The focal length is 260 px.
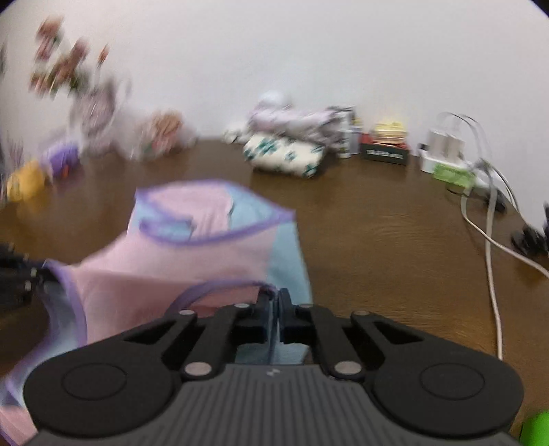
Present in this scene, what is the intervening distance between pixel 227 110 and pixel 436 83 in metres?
0.545

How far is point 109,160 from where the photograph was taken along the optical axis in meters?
0.633

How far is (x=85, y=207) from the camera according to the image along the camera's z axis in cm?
39.2

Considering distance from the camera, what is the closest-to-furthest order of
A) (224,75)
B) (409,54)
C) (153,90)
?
(409,54), (224,75), (153,90)

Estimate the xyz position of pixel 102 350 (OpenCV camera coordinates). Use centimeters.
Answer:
(-4.9, 3.3, 5.5)

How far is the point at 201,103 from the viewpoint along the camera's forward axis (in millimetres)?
650

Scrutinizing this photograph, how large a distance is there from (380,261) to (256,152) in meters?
0.270

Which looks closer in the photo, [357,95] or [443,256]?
[443,256]

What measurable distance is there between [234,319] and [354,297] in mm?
163

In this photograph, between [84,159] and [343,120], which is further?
[84,159]

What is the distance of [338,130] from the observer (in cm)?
43.6

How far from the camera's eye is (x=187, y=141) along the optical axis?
24.42 inches

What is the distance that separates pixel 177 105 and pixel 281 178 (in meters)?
0.492

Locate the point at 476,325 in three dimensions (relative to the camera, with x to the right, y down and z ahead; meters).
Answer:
(0.187, 0.086, 0.174)

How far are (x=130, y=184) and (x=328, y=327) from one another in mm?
509

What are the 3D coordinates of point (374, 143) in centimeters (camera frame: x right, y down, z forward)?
(21.0, -18.9, 49.0)

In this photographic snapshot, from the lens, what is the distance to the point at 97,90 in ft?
2.079

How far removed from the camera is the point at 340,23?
426 mm

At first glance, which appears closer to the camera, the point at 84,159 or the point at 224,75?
the point at 224,75

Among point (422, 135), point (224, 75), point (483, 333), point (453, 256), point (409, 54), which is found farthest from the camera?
point (224, 75)

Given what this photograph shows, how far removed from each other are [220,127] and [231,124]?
0.036m

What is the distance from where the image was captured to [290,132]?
1.306ft

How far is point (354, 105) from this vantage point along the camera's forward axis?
1.757 feet
